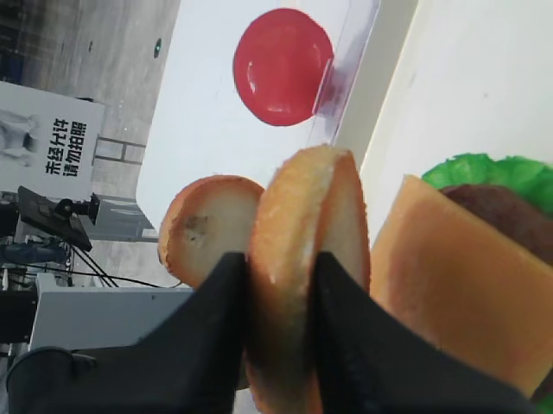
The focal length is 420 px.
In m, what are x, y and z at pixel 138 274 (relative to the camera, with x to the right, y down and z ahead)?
(-1.051, 0.609, 3.174)

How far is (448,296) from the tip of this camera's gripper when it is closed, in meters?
0.09

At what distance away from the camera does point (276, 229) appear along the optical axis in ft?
0.35

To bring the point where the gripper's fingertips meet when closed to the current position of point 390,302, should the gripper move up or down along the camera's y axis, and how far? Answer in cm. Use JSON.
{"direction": "down", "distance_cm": 2.5}

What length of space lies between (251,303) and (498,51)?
202mm

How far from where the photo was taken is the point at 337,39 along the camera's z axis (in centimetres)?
33.2

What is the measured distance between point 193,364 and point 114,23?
16.931ft

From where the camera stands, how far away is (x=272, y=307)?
0.10 meters

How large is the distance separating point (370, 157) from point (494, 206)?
0.13 metres

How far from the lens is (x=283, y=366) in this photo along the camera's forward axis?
10.4 centimetres

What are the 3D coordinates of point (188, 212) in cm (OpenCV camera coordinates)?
(-6.6, 1.4, 30.8)

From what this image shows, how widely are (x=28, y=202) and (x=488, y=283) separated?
3.835 ft

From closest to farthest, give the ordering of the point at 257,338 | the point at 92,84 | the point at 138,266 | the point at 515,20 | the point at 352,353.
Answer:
the point at 352,353, the point at 257,338, the point at 515,20, the point at 138,266, the point at 92,84

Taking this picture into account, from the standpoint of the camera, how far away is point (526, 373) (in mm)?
148

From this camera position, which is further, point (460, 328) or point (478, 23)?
point (478, 23)

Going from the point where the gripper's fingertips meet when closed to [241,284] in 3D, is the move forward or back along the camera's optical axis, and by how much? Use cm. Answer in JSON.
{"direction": "back", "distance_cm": 2.2}

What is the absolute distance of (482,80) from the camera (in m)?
0.23

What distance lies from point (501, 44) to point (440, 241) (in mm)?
122

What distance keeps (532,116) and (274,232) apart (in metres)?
0.17

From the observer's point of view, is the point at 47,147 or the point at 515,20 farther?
the point at 47,147

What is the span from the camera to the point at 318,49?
1.005 feet

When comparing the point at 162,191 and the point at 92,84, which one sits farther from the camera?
the point at 92,84

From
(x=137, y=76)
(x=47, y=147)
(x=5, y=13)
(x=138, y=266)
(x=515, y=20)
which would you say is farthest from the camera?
(x=5, y=13)

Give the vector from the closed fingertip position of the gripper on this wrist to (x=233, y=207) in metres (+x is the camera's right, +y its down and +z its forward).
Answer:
(-0.035, -0.014, 0.203)

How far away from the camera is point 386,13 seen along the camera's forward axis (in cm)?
27.1

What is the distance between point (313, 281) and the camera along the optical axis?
102 mm

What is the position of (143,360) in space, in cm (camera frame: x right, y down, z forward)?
(-2.2, 2.6, 6.7)
